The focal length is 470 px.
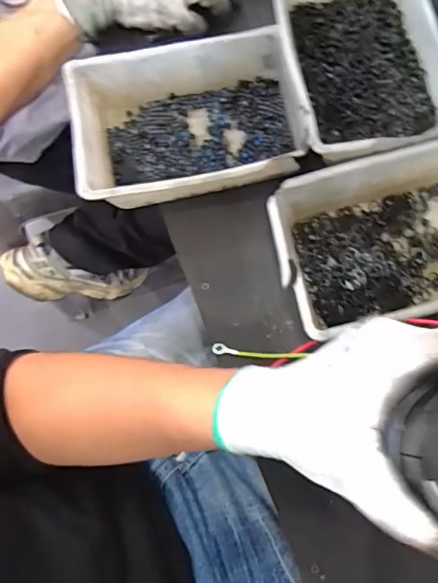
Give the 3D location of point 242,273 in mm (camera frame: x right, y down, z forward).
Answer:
(29, -13, 443)

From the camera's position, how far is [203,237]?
467mm

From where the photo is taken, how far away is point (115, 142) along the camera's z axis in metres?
0.51

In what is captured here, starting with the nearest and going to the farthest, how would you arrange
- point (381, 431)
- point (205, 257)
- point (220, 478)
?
1. point (381, 431)
2. point (205, 257)
3. point (220, 478)

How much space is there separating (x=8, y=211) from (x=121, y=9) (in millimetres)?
469

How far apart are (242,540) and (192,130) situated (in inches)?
16.51

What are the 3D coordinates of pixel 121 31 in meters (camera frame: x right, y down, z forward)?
(-0.086, -0.260, 0.542)

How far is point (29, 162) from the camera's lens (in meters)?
0.75

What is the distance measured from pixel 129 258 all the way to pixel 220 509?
0.56 metres

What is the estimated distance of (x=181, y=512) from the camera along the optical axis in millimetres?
462

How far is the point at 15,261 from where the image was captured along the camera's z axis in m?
0.95

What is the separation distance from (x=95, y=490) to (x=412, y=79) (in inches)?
18.58

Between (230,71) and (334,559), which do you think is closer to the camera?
(334,559)

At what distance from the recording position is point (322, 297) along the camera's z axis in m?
0.41

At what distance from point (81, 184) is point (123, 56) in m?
0.14

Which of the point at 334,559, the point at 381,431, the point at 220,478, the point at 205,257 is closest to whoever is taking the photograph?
the point at 381,431

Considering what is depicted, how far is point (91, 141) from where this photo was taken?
490 millimetres

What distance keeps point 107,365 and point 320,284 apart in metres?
0.19

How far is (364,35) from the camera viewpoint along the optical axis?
490mm

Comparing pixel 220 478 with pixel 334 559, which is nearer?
pixel 334 559

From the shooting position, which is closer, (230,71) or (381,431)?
(381,431)

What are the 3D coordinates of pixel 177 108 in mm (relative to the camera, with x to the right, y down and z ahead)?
(-30, -179, 513)

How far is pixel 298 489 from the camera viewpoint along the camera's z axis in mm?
374
